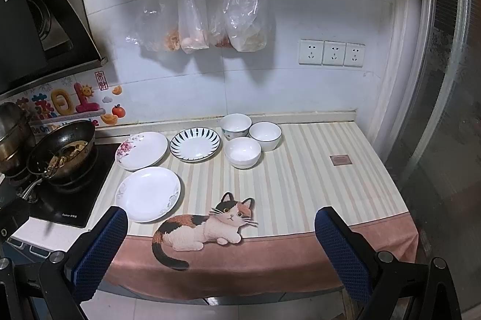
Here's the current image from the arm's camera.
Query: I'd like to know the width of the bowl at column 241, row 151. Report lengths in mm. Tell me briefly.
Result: The bowl at column 241, row 151: about 115 millimetres.
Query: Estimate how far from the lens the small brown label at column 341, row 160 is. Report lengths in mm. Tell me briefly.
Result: 697 millimetres, roughly.
